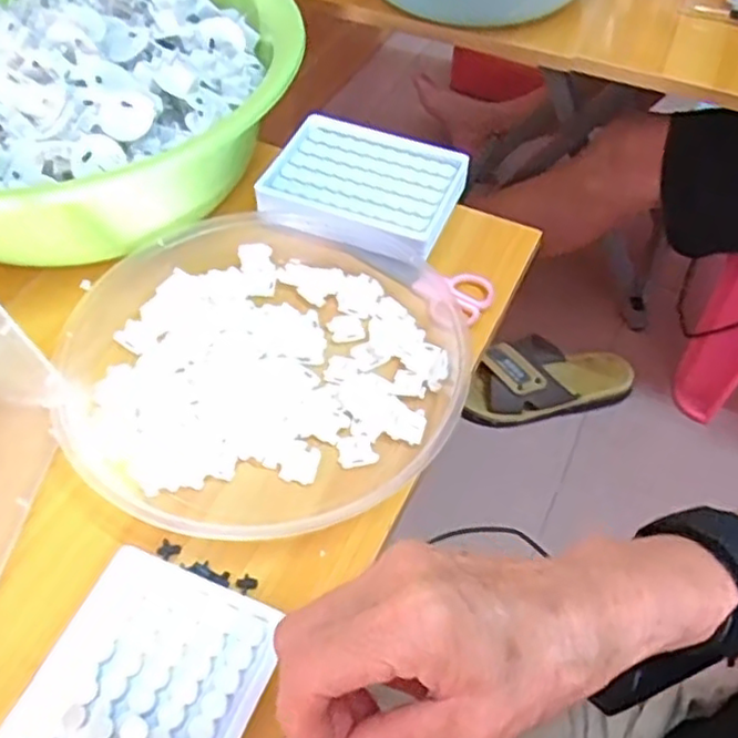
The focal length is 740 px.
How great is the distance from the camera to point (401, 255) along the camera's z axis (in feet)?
1.626

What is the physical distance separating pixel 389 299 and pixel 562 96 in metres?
0.559

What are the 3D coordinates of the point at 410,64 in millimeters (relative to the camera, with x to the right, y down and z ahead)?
(72, -530, 1290)

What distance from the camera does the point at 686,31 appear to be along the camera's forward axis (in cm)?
71.9

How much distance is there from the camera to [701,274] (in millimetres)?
937

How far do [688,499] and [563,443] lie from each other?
0.613 feet

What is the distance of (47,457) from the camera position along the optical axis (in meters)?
0.413

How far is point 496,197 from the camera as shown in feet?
3.160

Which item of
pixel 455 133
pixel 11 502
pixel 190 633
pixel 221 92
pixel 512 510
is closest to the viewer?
pixel 190 633

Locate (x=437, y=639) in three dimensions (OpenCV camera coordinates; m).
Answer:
(0.021, 0.083, 0.227)

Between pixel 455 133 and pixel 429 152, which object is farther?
pixel 455 133

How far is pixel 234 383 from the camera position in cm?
45.0

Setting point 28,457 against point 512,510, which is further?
point 512,510

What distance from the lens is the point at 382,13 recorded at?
713 mm

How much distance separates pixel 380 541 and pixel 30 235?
0.939 feet

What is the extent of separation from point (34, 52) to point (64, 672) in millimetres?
394

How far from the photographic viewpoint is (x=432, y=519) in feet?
3.415

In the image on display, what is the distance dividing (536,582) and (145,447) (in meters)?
0.250

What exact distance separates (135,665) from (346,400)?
0.182m

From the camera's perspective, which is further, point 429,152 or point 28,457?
point 429,152

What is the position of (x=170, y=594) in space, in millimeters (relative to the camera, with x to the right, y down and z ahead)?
(-98, 111, 365)

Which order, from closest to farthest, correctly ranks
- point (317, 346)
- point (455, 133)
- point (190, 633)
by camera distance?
point (190, 633) → point (317, 346) → point (455, 133)

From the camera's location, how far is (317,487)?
1.351ft
